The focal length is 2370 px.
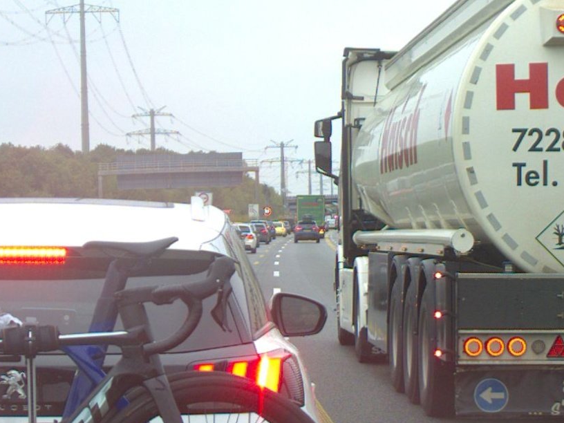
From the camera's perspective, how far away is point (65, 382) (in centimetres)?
608

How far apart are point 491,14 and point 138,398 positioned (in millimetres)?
13468

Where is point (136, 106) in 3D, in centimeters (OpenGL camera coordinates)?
(-35, 25, -574)

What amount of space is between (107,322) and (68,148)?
46 cm

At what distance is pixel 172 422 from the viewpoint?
575 cm

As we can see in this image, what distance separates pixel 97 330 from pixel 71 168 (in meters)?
0.43

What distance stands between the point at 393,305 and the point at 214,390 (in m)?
18.0

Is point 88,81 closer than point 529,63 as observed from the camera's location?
Yes

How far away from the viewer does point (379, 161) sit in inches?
1038

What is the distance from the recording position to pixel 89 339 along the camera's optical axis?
19.5ft

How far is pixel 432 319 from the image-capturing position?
19.6 meters

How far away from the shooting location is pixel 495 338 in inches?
631

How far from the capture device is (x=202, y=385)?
6290 mm

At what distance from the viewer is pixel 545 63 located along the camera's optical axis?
53.1 feet

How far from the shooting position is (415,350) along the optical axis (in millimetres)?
20862

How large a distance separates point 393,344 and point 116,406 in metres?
18.7

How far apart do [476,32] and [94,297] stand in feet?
46.5

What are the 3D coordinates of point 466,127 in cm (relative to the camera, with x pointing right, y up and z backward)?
(127, 57, -1644)

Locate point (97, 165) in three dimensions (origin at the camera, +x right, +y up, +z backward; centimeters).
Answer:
(-44, 11, -566)
